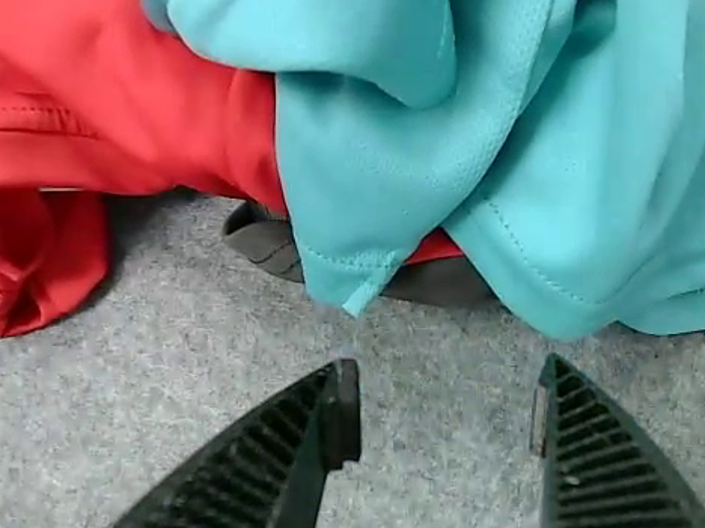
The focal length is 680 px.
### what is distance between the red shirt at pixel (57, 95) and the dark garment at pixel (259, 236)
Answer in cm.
~7.1 centimetres

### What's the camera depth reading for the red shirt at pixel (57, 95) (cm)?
Somewhere near 20.5 centimetres.

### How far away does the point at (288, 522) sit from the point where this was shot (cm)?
Around 9.7 centimetres.

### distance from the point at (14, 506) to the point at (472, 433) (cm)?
Approximately 17.0 centimetres.

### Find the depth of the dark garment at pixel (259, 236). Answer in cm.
22.4 centimetres.

